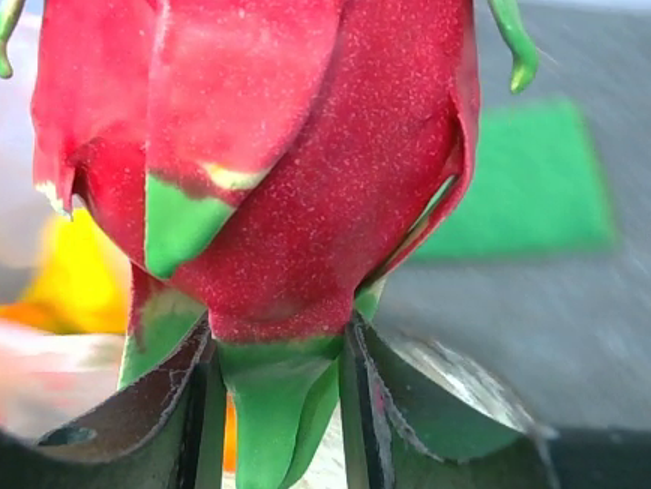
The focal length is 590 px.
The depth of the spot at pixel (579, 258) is 45.1cm.
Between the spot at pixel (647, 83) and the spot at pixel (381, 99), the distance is 54.4cm.
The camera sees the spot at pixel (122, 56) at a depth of 8.8cm.
